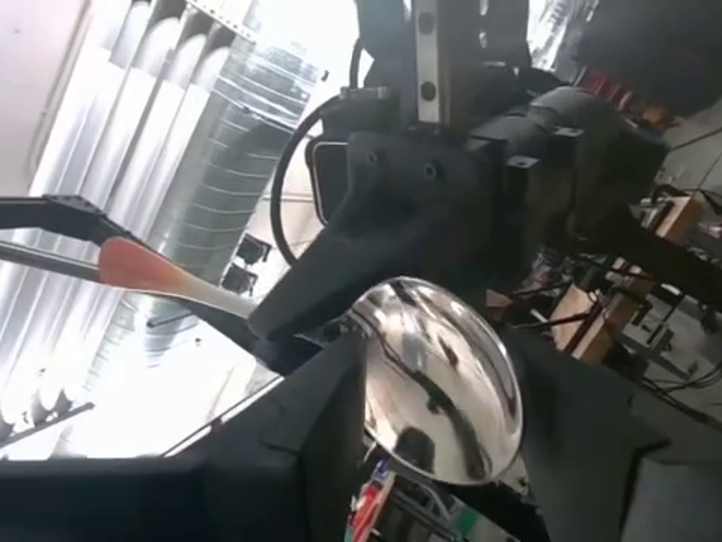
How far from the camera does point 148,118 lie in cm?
200.9

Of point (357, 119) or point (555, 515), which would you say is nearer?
point (555, 515)

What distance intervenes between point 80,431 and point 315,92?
220.6 cm

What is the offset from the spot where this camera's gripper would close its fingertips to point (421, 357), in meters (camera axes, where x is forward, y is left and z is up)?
(-0.002, 0.005, -0.001)

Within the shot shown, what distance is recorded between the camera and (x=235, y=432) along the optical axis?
0.06 metres

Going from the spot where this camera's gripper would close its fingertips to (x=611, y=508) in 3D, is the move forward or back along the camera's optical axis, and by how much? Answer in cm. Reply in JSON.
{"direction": "back", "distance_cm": 4.3}

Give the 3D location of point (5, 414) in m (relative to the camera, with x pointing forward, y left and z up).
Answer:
(2.273, 1.572, -0.638)

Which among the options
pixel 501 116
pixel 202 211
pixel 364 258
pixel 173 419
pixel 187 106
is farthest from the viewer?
pixel 173 419

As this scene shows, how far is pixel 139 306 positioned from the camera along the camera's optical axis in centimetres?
260.5

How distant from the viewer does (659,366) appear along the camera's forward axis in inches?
107.51

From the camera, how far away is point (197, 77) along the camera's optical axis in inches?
80.32

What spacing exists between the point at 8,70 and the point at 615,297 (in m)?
2.25

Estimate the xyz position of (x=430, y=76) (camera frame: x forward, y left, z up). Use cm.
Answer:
(16.6, -2.4, 6.7)

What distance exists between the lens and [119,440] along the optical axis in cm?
302.8

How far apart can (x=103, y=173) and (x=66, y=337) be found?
2.874ft

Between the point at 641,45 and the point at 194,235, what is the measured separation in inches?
191.12

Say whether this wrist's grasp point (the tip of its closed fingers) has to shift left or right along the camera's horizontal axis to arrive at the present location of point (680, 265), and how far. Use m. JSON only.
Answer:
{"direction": "right", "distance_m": 0.320}

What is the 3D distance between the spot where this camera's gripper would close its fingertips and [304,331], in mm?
47

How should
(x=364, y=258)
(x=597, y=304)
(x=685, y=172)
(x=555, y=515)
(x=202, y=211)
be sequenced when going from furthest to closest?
(x=685, y=172), (x=202, y=211), (x=597, y=304), (x=364, y=258), (x=555, y=515)

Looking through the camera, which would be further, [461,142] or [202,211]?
[202,211]

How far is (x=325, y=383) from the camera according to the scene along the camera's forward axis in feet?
0.25

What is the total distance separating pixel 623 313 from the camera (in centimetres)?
164.5

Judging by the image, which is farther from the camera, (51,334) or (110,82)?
(51,334)

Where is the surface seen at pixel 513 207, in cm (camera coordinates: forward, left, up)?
(16.8, -5.4, 2.3)

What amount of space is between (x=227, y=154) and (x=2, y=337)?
1188 mm

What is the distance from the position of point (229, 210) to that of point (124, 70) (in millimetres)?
818

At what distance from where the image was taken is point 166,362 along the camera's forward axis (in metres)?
3.03
